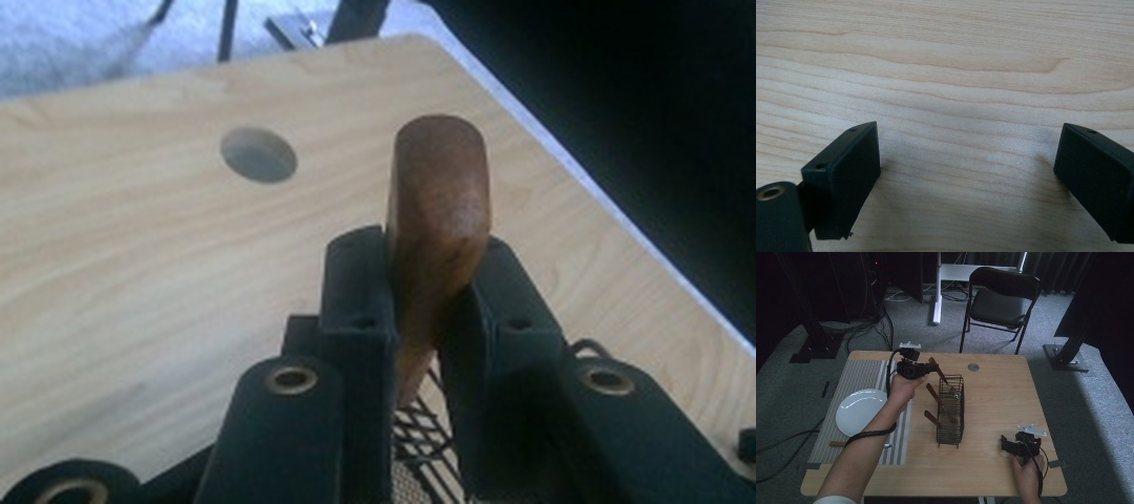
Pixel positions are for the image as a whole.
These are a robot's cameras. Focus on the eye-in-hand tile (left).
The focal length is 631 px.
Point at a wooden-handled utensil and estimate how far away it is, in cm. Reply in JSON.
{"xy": [438, 224], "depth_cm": 8.1}
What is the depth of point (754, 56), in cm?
108.7
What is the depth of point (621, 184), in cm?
134.3
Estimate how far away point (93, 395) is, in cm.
27.4
